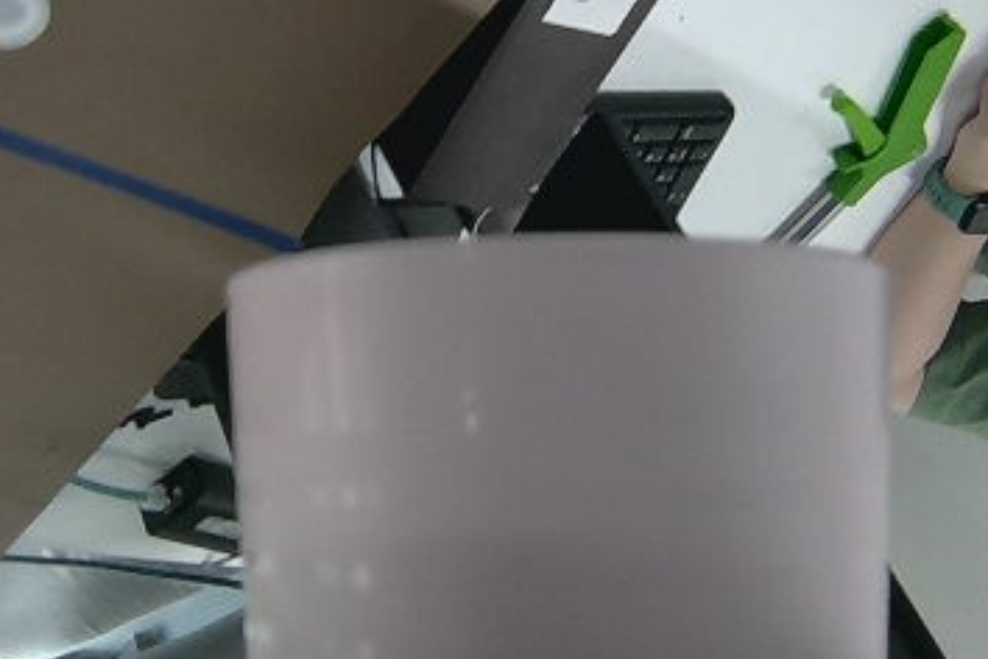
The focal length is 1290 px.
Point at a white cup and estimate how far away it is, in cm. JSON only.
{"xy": [565, 476], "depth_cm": 10.9}
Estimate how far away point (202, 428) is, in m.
0.890
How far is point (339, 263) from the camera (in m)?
0.118
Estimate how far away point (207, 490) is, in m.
0.901
